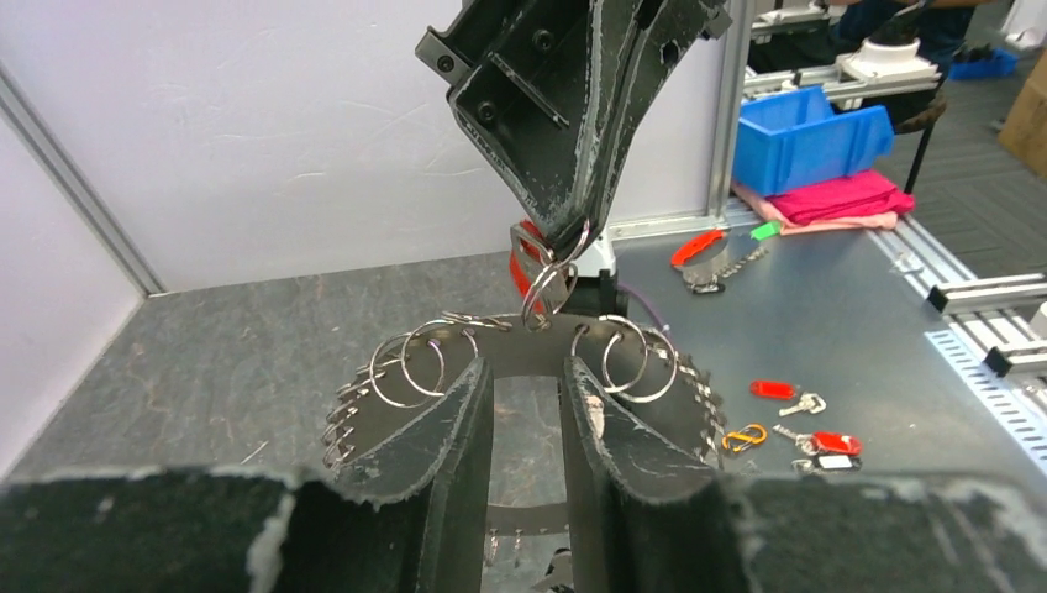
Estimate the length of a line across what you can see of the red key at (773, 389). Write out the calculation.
Real size ≈ 4.9 cm
Opposite edges: (750, 386), (794, 393)
Size in the image = sqrt((794 - 750)^2 + (393 - 386)^2) = 45 px
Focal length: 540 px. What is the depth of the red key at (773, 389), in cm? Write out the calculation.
Distance from the camera = focal length * real size / size in the image = 540 * 4.9 / 45 = 58.8 cm
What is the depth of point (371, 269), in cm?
91.4
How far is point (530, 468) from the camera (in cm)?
59.2
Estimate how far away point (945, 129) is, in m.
2.71
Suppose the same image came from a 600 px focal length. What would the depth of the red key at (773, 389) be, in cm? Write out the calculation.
Distance from the camera = focal length * real size / size in the image = 600 * 4.9 / 45 = 65.3 cm
